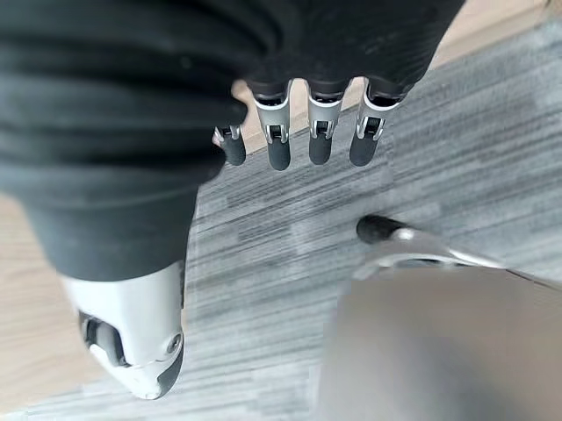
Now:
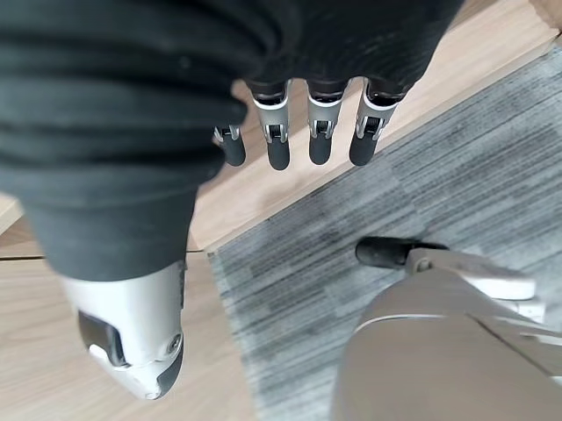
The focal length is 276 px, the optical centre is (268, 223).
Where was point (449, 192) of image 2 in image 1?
[421, 147]
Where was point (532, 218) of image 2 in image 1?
[494, 182]
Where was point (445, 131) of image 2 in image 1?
[430, 88]
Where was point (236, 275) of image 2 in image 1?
[213, 204]
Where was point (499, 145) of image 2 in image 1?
[477, 108]
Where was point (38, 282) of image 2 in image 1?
hidden
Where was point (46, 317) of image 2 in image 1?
hidden
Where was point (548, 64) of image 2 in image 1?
[540, 34]
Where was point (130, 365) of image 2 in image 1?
on the gripper
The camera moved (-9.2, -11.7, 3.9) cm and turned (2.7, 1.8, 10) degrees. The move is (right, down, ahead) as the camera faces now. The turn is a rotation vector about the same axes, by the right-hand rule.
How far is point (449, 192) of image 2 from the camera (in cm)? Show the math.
Match in image 1: (421, 147)
Lens distortion: small
Corrected for the turn = (421, 147) rotated by (-2.7, -1.8, -10) degrees = (394, 138)
Disparity in x = 394 - 449 = -55 px
Pixels from centre = 394 - 268 = 126 px
Depth = (focal length * move right - pixels from centre * move ahead) / disparity = (276 * (-9.2) - 126 * 3.9) / (-55) = (-2539.2 - 491.4) / (-55) = -3030.6 / (-55) = 55.1 cm
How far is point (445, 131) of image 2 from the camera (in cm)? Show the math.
Match in image 1: (430, 88)
Lens distortion: small
Corrected for the turn = (430, 88) rotated by (-2.7, -1.8, -10) degrees = (391, 82)
Disparity in x = 391 - 445 = -54 px
Pixels from centre = 391 - 268 = 123 px
Depth = (focal length * move right - pixels from centre * move ahead) / disparity = (276 * (-9.2) - 123 * 3.9) / (-54) = (-2539.2 - 479.7) / (-54) = -3018.9 / (-54) = 55.9 cm
